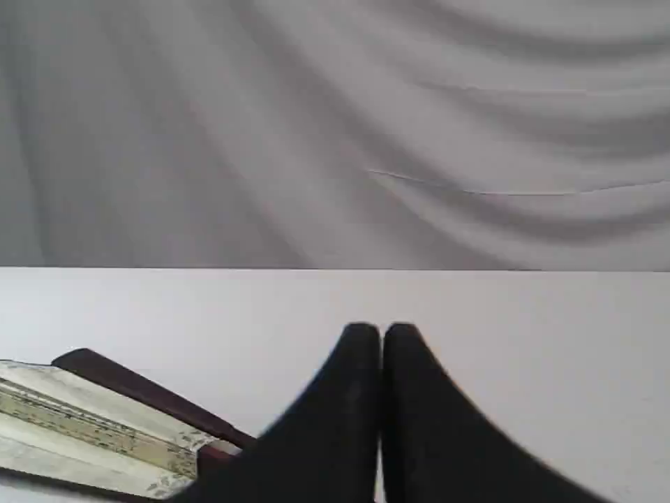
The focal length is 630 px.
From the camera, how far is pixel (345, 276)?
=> Relative to the camera, pixel (345, 276) sits at a depth of 0.687 m.
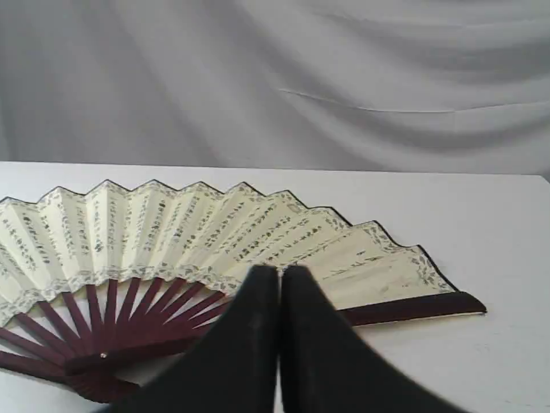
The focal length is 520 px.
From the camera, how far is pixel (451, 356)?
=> Relative to the camera, pixel (451, 356) sits at a depth of 0.406 m.
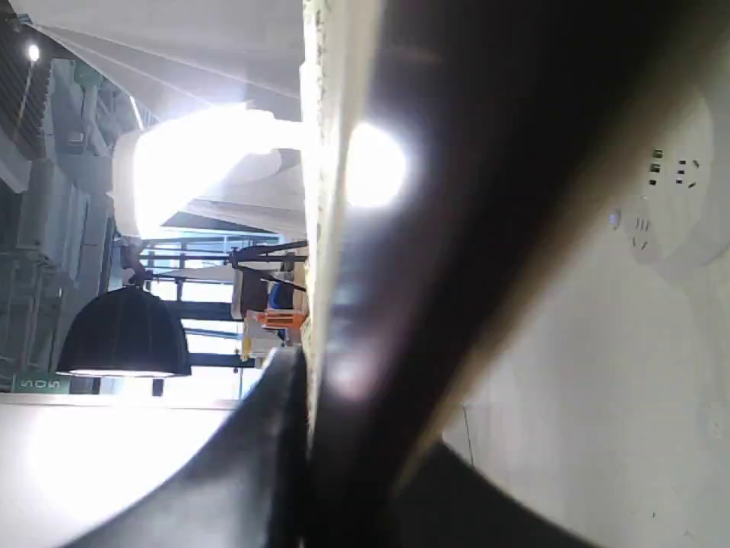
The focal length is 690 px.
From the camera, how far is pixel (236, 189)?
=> Relative to the camera, pixel (236, 189) sits at a depth of 2.916 m.
